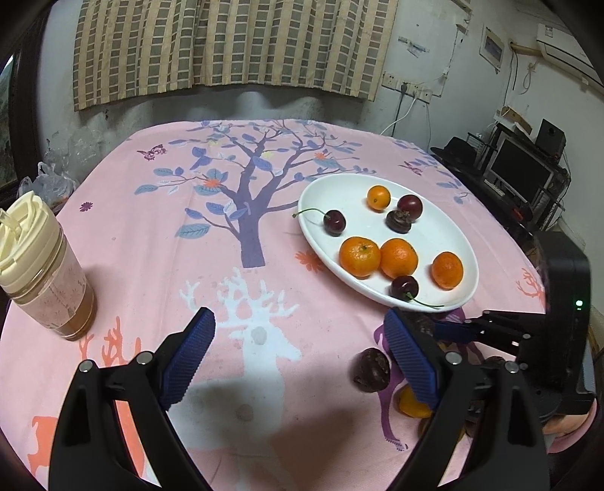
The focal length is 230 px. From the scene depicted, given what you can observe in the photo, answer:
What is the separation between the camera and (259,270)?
229 millimetres

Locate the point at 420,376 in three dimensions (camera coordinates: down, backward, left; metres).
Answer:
(0.049, -0.071, -0.047)

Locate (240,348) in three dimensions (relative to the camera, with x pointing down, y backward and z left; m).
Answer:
(0.080, -0.170, 0.047)

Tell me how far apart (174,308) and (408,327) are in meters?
0.184

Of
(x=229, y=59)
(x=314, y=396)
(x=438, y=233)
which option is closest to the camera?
(x=314, y=396)

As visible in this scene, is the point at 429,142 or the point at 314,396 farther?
the point at 429,142

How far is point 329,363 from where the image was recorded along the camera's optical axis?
0.172 meters

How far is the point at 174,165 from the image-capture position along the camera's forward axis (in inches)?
13.82

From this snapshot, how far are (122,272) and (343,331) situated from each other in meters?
0.228

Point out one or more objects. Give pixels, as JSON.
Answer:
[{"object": "lidded jar", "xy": [42, 272]}, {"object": "white plate", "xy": [385, 295]}]

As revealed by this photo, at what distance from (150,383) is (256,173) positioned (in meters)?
0.354

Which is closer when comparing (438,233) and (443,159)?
(438,233)

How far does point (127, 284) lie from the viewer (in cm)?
18.3

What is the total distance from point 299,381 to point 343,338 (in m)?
0.055

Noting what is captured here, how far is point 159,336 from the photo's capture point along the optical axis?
0.159 m

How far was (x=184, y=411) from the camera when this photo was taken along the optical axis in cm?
12.3

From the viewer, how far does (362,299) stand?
0.220m

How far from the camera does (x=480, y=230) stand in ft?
1.180
